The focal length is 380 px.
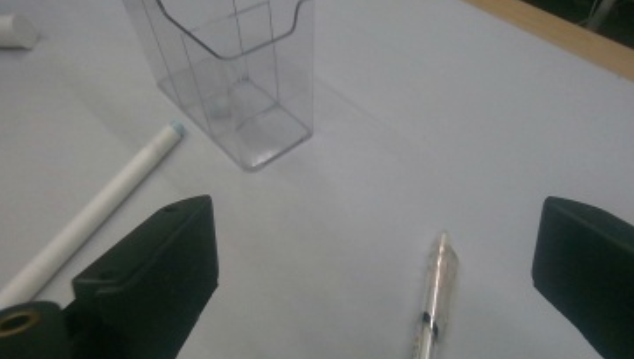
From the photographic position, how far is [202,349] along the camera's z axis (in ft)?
0.61

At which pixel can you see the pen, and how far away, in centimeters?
(431, 316), 18.7 centimeters

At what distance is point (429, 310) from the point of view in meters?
0.19

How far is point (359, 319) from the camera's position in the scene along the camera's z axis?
0.20 metres

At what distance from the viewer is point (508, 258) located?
0.22m

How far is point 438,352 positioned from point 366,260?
6.0 centimetres

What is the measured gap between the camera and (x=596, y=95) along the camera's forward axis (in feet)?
1.04

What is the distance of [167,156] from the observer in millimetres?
263

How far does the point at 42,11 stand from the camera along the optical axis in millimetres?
372

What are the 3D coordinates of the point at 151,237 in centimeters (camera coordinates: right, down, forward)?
(-3.1, 1.1, 7.3)

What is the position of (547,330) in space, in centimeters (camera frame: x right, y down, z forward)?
(12.1, 7.9, 19.2)

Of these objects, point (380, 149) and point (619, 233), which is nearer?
point (619, 233)

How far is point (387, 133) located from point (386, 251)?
98 mm

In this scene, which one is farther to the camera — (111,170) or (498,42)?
(498,42)

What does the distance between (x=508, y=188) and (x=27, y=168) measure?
31.8cm

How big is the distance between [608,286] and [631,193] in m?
0.24

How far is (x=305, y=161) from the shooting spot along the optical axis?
263 mm

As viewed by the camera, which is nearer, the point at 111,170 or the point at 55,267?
the point at 55,267
